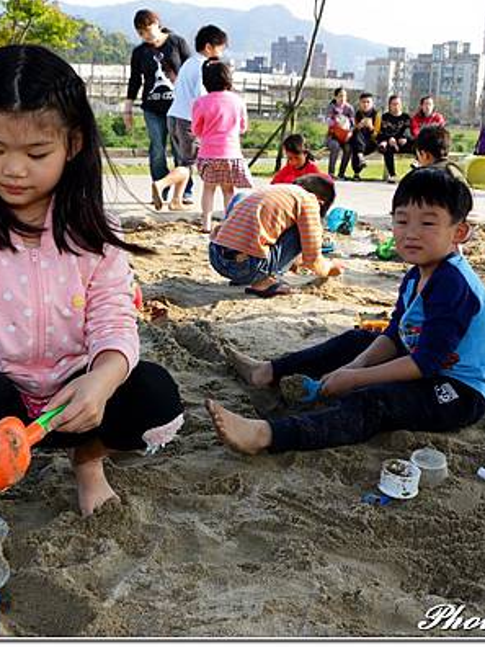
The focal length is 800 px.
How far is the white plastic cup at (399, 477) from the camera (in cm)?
206.4
